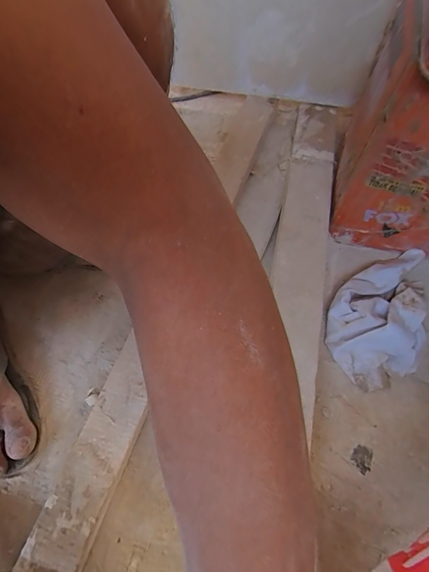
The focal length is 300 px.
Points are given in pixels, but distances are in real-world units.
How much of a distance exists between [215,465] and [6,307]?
0.464 metres

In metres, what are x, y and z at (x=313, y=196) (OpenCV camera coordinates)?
(0.148, -0.135, 0.457)

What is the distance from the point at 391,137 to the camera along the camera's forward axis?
1.006 feet

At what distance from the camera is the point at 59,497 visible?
312mm

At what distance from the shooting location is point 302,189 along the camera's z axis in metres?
0.466

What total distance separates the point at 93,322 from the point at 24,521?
23.3cm

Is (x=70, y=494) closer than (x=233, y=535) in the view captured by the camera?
No

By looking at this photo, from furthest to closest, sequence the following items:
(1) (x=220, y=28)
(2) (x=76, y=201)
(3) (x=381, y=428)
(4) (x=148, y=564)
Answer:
(1) (x=220, y=28), (3) (x=381, y=428), (4) (x=148, y=564), (2) (x=76, y=201)

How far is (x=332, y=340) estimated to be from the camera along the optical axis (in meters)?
0.402

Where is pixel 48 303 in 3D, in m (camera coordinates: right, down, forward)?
(-0.249, 0.026, 0.443)

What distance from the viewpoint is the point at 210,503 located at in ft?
0.366

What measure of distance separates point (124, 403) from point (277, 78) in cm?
56.9

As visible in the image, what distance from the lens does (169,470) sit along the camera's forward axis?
0.397ft

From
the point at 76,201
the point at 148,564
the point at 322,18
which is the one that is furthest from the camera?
the point at 322,18

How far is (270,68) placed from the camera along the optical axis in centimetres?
51.3

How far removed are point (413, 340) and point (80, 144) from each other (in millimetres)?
429

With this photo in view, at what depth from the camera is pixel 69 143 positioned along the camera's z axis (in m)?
0.090

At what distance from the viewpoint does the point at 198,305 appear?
104 mm

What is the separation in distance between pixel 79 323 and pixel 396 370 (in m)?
0.429

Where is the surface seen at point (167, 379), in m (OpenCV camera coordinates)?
(-0.017, 0.034, 0.110)

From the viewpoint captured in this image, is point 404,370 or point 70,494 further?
point 404,370

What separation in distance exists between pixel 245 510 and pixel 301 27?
1.947ft

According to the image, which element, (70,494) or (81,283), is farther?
(81,283)
